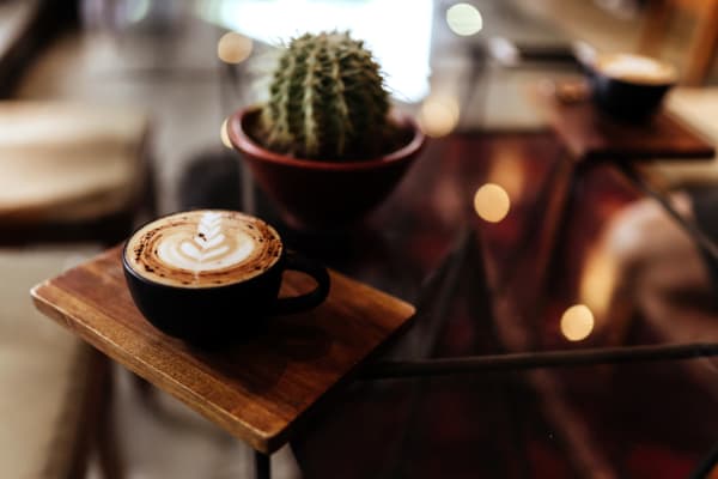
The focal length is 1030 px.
Q1. Need the black ceramic cup at pixel (223, 301)'s length. A rough figure will do. Reply in plain English.
A1. The real-world length of the black ceramic cup at pixel (223, 301) comes to approximately 12 cm.

Q2. Compared to 19 cm, is the dark mug in background at pixel (630, 85) wider?
A2. no

